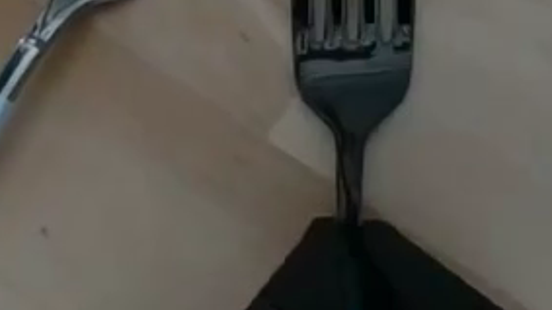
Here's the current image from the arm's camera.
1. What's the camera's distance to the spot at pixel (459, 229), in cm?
9.9 cm
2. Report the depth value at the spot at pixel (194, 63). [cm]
10.7 cm
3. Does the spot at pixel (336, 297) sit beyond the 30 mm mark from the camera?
yep
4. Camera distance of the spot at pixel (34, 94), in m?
0.110 m
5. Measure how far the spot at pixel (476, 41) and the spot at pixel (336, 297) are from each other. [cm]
5.1 cm
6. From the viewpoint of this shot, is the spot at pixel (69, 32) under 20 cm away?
yep
